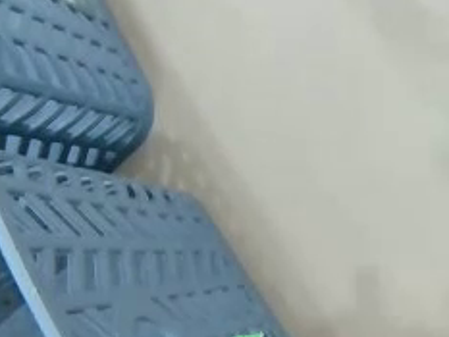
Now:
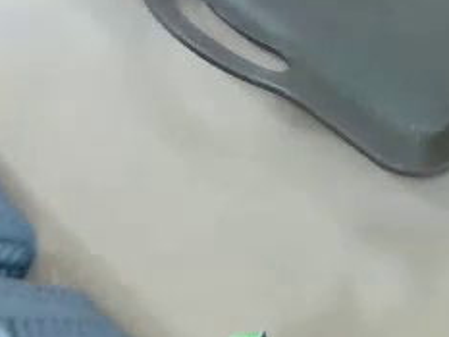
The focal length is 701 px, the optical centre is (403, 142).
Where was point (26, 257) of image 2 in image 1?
[131, 136]
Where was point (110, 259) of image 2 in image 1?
[247, 167]
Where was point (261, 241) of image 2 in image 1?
out of view
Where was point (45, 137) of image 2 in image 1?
out of view
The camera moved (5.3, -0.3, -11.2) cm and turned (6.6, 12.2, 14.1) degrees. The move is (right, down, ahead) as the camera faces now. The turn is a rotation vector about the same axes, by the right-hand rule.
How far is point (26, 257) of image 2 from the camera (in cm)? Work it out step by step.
Match in image 1: (131, 136)
Lens distortion: too large to triangulate
Depth by eye ~ 34.8 cm
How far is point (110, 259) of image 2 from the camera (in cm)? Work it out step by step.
Match in image 1: (247, 167)
Lens distortion: too large to triangulate
Depth by eye ~ 35.8 cm
